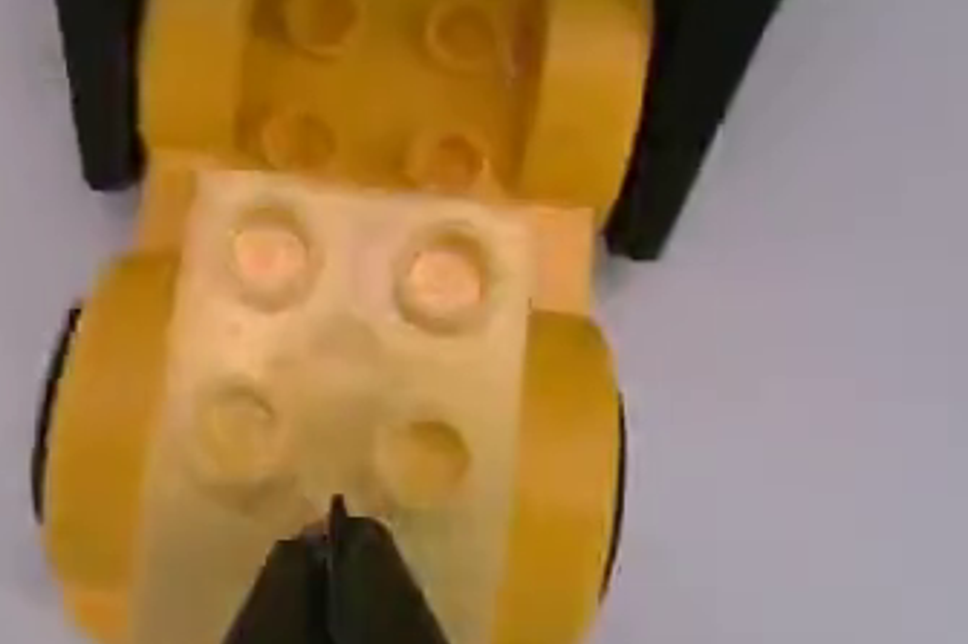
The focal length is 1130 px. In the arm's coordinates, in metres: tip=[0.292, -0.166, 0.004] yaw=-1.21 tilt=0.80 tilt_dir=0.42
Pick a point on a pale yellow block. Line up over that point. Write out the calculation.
Pale yellow block: at (310, 446)
Spot straight below the gripper: (354, 588)
Error right in the picture ≈ -0.002 m
Error up in the picture ≈ 0.012 m
Picture right, in the arm's axes = (cos(yaw), sin(yaw)) = (cos(-1.21), sin(-1.21)) = (0.353, -0.936)
Picture up, in the arm's axes = (-sin(yaw), cos(yaw)) = (0.936, 0.353)
Move = error right × picture right + error up × picture up = -0.002 × (0.353, -0.936) + 0.012 × (0.936, 0.353) = (0.011, 0.006) m
Target = tip + move = (0.292, -0.166) + (0.011, 0.006) = (0.303, -0.160) m
Length of the move = √(0.011² + 0.006²) = 0.013 m
Lined up before the move (within 0.02 m)? 0.013 < 0.02, so yes
